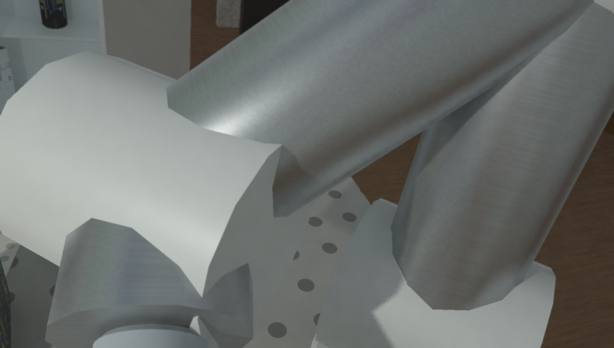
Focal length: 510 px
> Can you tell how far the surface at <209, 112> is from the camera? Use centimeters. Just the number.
20.2
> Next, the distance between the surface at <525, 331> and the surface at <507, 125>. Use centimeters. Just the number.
11.5
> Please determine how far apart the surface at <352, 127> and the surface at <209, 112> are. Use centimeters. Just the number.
5.7
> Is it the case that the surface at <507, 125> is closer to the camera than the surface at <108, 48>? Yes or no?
yes
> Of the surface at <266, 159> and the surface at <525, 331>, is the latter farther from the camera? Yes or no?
yes
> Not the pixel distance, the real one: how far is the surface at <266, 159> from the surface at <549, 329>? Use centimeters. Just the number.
164.9
